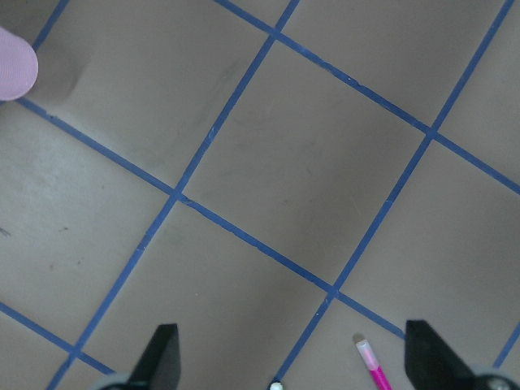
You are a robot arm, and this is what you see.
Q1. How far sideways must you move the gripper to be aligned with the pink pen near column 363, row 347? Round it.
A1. Right by 5 in

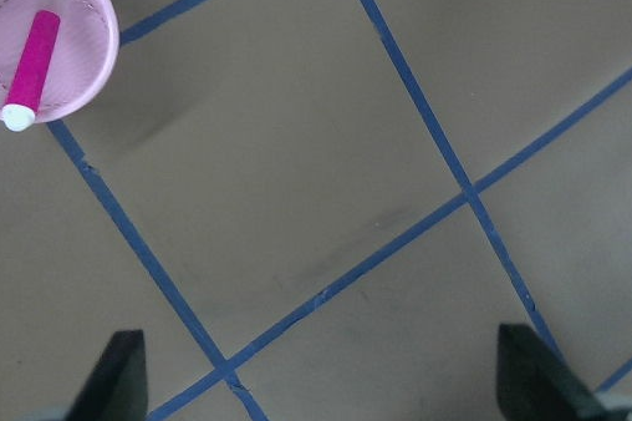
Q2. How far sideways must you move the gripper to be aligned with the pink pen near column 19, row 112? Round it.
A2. Left by 5 in

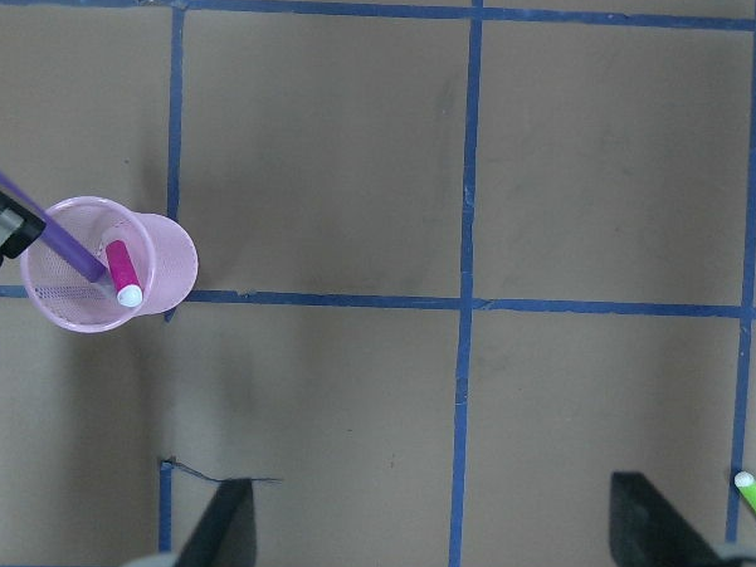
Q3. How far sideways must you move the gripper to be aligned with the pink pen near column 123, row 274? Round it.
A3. Left by 7 in

